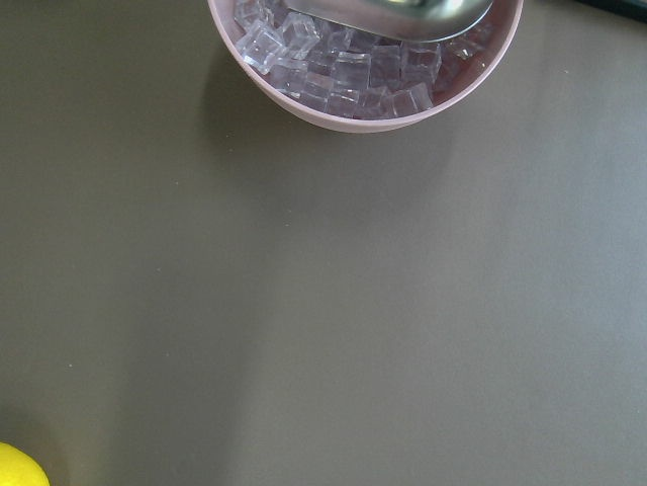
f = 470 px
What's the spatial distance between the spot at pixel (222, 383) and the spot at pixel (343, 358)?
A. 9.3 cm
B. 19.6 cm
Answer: A.
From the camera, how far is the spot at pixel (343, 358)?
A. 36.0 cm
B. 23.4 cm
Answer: A.
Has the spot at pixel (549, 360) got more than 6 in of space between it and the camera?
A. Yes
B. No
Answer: A.
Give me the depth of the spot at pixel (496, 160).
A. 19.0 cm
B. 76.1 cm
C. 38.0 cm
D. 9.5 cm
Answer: C.
